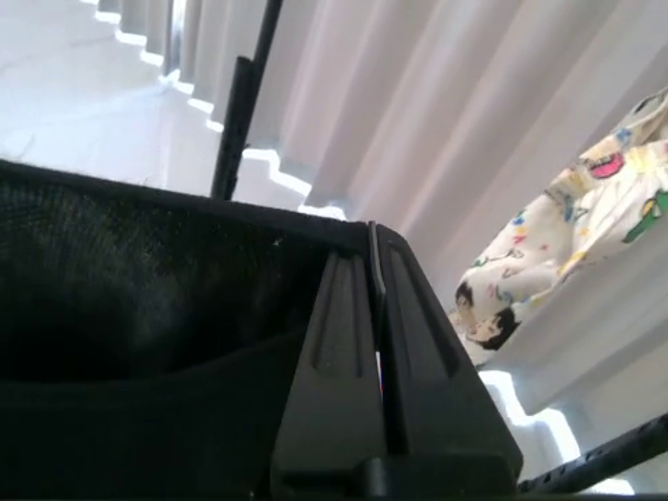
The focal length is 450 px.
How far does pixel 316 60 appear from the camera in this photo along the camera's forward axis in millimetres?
1364

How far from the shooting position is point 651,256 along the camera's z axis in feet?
3.075

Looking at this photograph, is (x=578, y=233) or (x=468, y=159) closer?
(x=578, y=233)

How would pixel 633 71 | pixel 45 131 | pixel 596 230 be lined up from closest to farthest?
pixel 596 230 → pixel 633 71 → pixel 45 131

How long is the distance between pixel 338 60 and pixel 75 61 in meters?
1.159

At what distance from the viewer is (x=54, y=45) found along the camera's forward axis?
180.7cm

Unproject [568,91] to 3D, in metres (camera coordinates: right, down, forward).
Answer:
(0.485, -0.330, 0.932)

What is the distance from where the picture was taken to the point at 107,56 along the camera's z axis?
1875mm

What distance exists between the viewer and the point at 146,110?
1.728 meters

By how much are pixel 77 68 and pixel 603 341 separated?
2.021 meters

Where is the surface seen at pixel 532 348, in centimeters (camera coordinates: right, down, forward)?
(54.5, 26.9, 124.4)

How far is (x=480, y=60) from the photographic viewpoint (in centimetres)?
102.6

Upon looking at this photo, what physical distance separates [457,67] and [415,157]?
0.937ft

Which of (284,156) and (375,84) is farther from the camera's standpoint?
(284,156)

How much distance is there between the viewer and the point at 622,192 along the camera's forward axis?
1.315 feet

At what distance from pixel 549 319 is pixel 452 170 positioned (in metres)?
0.460

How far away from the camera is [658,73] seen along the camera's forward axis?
31.78 inches

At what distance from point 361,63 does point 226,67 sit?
0.620 m

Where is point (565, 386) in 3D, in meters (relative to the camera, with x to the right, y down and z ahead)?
(0.616, 0.360, 1.201)

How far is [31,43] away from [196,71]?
68.6 centimetres

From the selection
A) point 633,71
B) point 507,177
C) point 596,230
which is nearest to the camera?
point 596,230

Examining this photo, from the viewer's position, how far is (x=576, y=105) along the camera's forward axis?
932 millimetres

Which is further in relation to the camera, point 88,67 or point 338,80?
point 88,67
